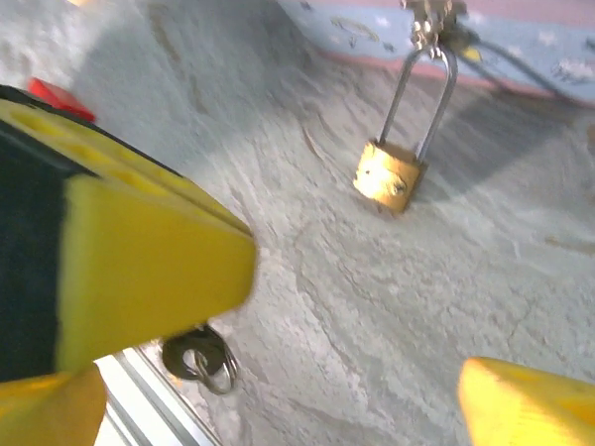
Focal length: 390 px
**Question:** How far ahead of the fingertips, along the gripper's axis, is the brass padlock near (389, 175)? (in millimetres)
**Answer:** The brass padlock near (389, 175) is 106 millimeters ahead.

**Question:** What three-part shift, in the hand's frame, reaches the pastel tin near (516, 34)? (in millimetres)
**Answer:** You'd move 80 millimeters to the right, 76 millimeters up and 80 millimeters forward.

**Question:** Do you know how far the fingertips are from the small red block near (59, 96)? (in millimetres)
**Answer:** About 331 millimeters.

**Question:** Is the brass padlock near (389, 175) to your left, gripper-wise? (yes/no)
**Answer:** No.

